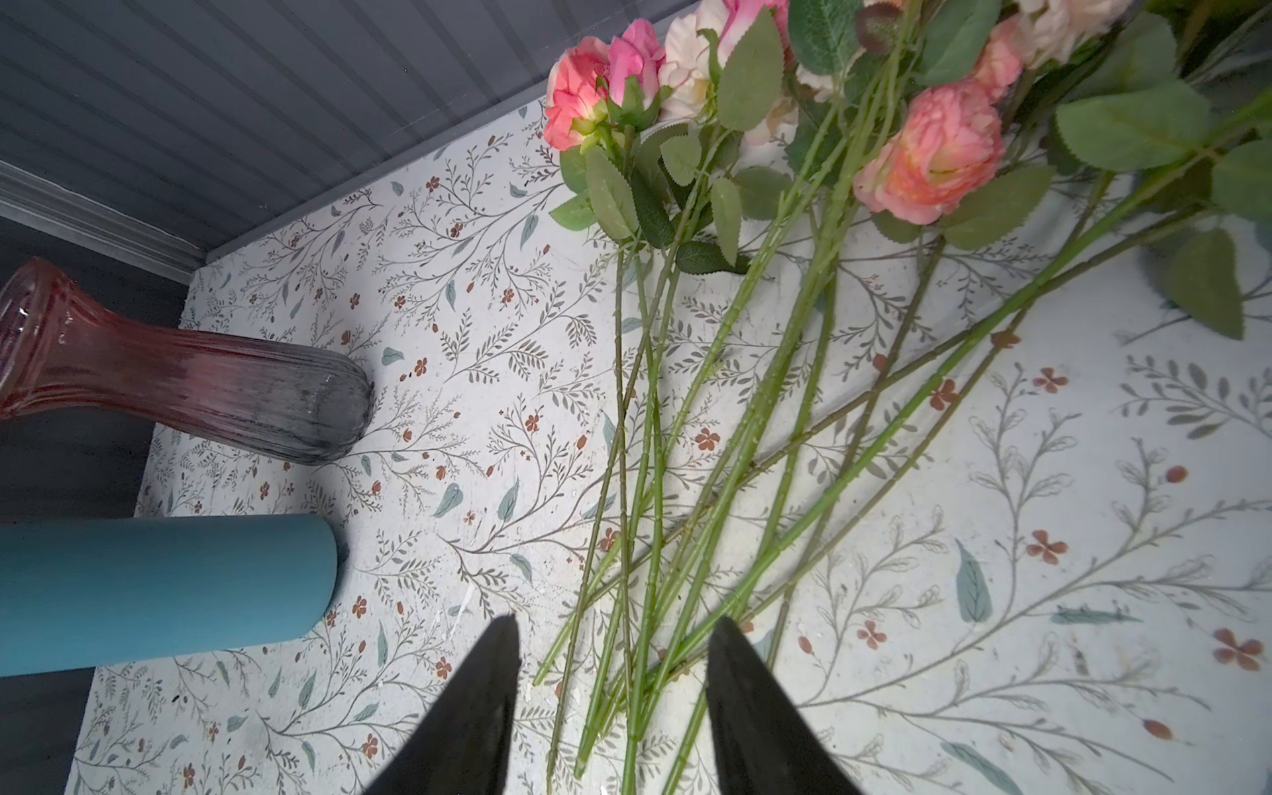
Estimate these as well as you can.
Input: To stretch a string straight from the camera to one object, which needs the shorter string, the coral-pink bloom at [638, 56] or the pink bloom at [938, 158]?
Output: the pink bloom
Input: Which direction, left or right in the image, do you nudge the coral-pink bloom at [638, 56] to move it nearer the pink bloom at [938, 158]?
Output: right
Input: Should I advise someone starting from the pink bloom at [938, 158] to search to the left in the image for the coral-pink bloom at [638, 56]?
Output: yes
